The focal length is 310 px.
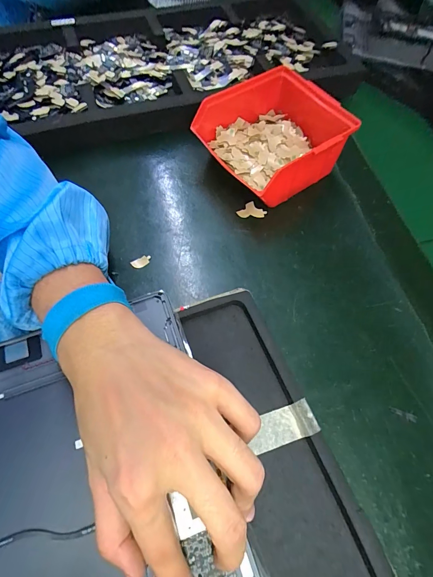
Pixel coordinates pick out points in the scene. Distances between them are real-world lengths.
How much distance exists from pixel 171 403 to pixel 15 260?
0.14 metres

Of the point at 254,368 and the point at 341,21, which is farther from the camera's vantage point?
the point at 341,21

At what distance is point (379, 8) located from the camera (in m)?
0.49

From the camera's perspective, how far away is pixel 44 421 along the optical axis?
22.0cm

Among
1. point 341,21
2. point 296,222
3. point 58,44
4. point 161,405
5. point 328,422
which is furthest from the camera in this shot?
point 341,21

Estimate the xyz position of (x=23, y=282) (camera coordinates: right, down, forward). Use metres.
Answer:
(-0.129, -0.004, 0.204)

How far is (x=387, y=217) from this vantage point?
337 millimetres

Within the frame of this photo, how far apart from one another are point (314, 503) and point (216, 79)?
48.0 cm

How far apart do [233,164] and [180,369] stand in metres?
0.24

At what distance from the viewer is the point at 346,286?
0.994 ft

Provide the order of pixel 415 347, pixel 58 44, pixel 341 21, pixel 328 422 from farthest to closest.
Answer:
pixel 341 21 → pixel 58 44 → pixel 415 347 → pixel 328 422

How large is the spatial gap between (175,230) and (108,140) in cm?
14.2

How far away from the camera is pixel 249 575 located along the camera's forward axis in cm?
18.5

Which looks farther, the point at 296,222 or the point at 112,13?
the point at 112,13

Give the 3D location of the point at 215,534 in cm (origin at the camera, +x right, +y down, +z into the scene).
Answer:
(-0.1, 12.1, 15.0)

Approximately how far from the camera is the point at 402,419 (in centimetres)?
25.1

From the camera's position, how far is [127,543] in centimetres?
17.7

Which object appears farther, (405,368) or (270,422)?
(405,368)

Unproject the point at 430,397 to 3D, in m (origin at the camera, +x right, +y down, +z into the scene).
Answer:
(0.182, 0.093, 0.260)

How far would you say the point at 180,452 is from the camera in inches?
5.91

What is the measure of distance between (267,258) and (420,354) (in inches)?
6.46

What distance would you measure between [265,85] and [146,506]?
1.275 ft

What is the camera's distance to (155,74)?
1.326ft
